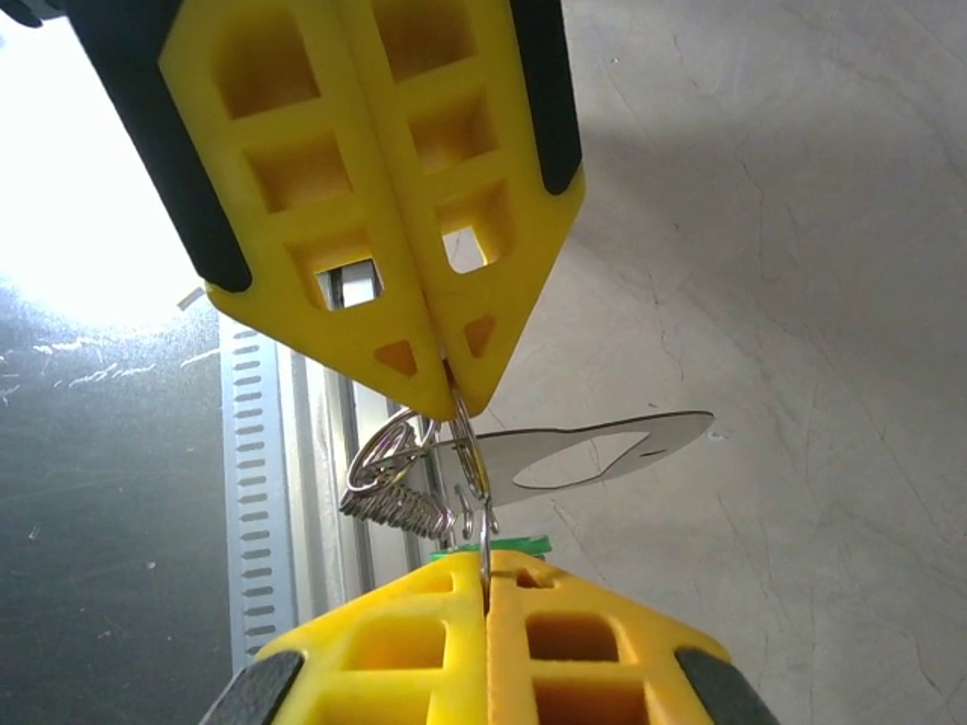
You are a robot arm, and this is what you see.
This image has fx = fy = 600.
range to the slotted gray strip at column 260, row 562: 35.8 centimetres.
